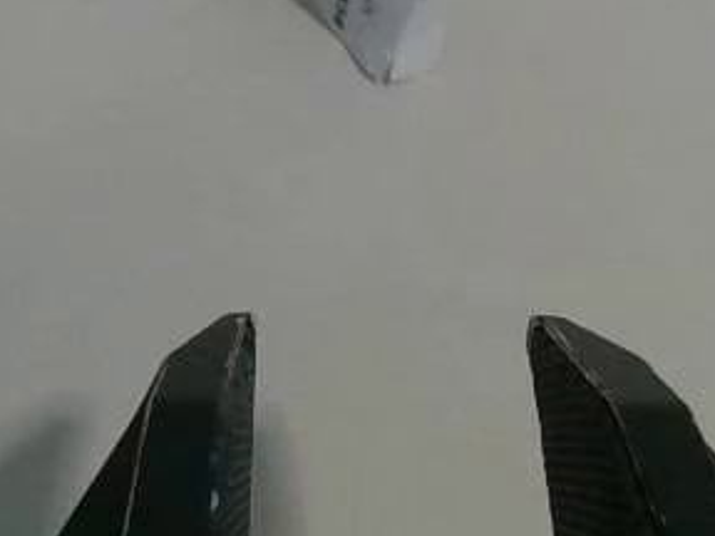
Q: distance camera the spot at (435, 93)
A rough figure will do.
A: 23cm
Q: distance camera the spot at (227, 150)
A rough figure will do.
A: 22cm
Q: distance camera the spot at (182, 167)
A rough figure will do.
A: 21cm
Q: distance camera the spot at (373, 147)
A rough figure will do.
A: 22cm
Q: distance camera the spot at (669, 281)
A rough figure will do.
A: 22cm
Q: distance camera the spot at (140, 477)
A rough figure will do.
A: 8cm
